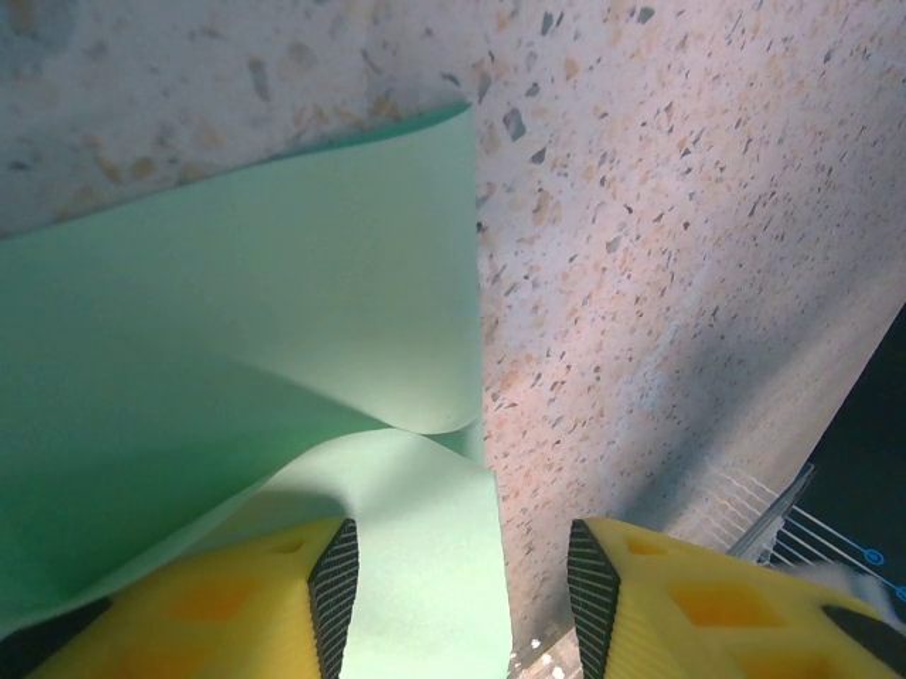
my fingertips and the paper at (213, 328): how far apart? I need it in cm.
5.6
